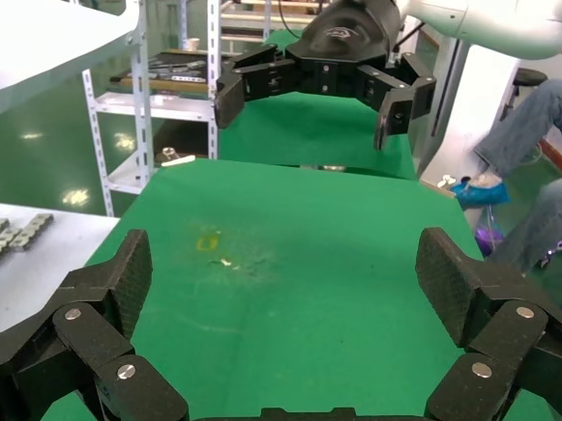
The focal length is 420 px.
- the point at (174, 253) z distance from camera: 62 centimeters
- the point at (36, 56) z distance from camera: 49 centimeters
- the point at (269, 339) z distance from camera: 51 centimeters
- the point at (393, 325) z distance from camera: 55 centimeters
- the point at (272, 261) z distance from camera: 63 centimeters
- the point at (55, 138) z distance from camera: 258 centimeters
